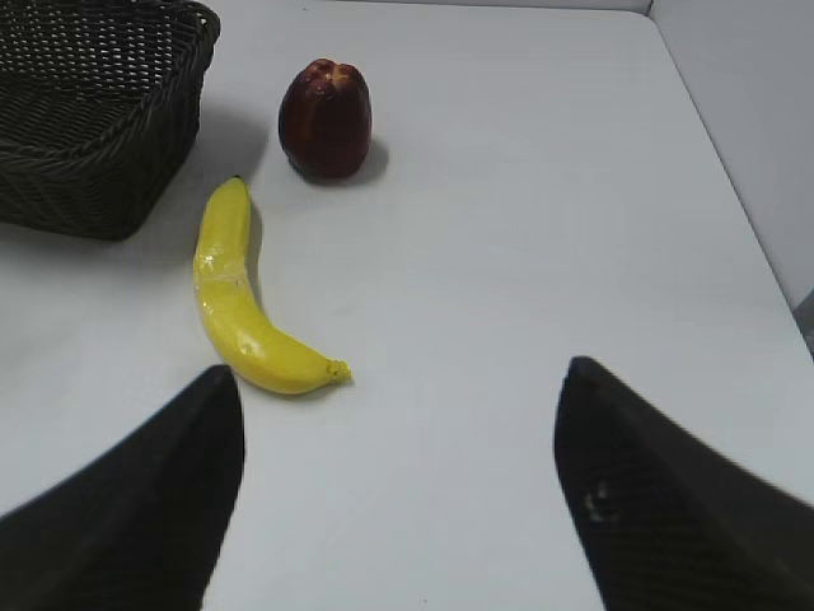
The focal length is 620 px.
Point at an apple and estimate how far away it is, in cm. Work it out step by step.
Position in the image: (326, 121)
Edges: (324, 59), (324, 177)
Size in the image = 177 - 59 = 118 px
Physical size: about 8.9 cm
Depth = focal length * physical size / size in the image = 620 * 8.9 / 118 = 46.8 cm
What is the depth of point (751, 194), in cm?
50.4
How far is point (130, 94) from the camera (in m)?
0.522
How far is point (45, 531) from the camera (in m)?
0.068
